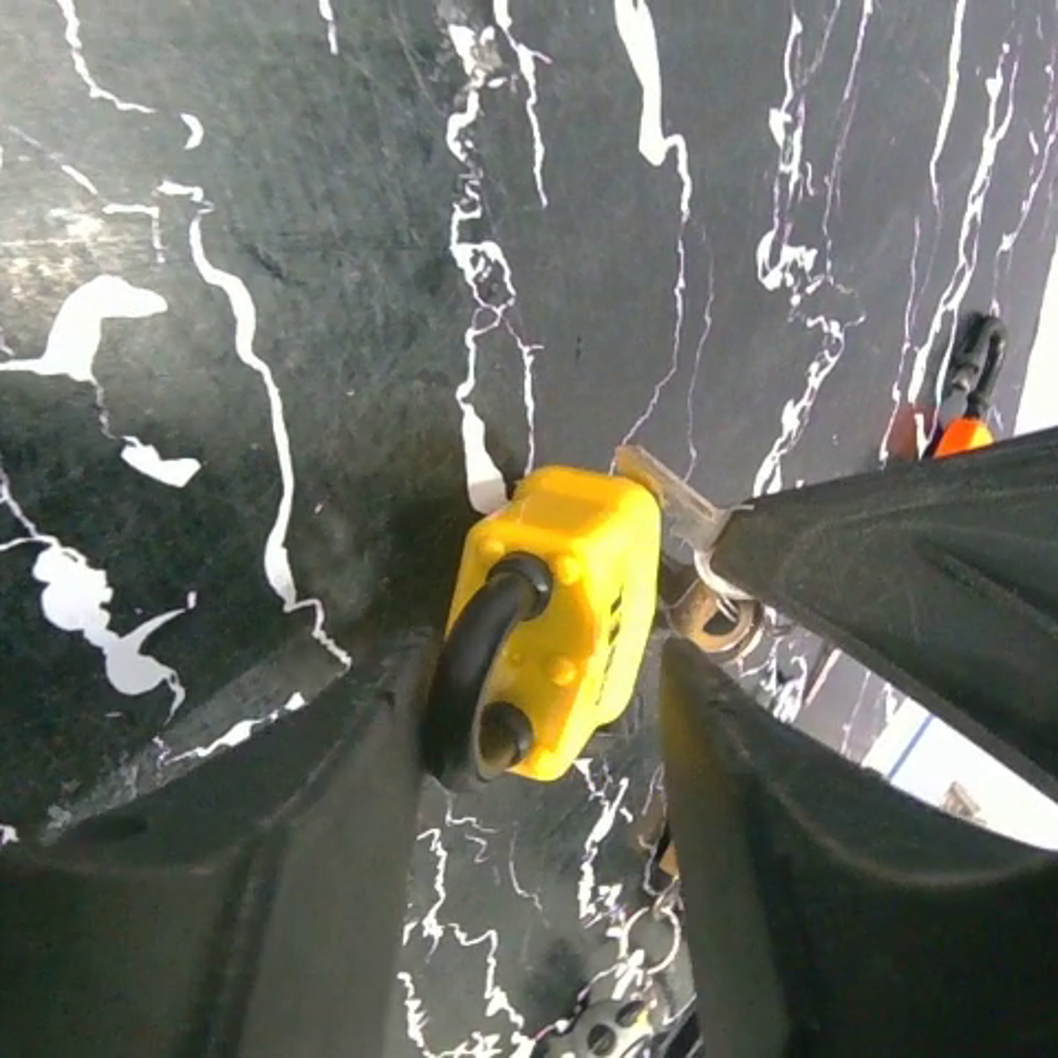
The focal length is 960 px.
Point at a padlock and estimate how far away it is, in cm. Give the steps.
Location: (554, 618)
Endpoints: (509, 775), (588, 469)
Span in the image = sqrt((588 - 509)**2 + (775 - 469)**2) = 316 px
Actual span ~ 5.3 cm
Distance = focal length * actual span / span in the image = 960 * 5.3 / 316 = 16.1 cm
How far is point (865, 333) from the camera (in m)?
0.291
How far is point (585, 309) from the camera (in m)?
0.180
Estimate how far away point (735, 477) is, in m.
0.258
